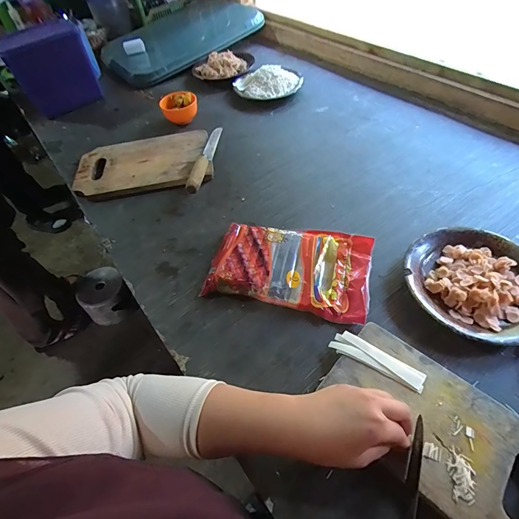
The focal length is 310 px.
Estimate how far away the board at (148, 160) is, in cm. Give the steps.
Edges: (74, 177), (202, 153)
Real span ≈ 28.4 cm
Span in the image = √((202 − 74)² + (177 − 153)²) = 130 px
Distance = focal length × real span ÷ span in the image = 310 × 28.4 ÷ 130 = 67.7 cm
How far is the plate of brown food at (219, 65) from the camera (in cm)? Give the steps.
Edges: (192, 69), (254, 62)
Real span ≈ 18.4 cm
Span in the image = √((254 − 192)² + (69 − 62)²) = 62 px
Distance = focal length × real span ÷ span in the image = 310 × 18.4 ÷ 62 = 92.0 cm
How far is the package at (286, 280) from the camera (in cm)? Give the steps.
Edges: (211, 262), (368, 285)
Real span ≈ 24.2 cm
Span in the image = √((368 − 211)² + (285 − 262)²) = 159 px
Distance = focal length × real span ÷ span in the image = 310 × 24.2 ÷ 159 = 47.2 cm
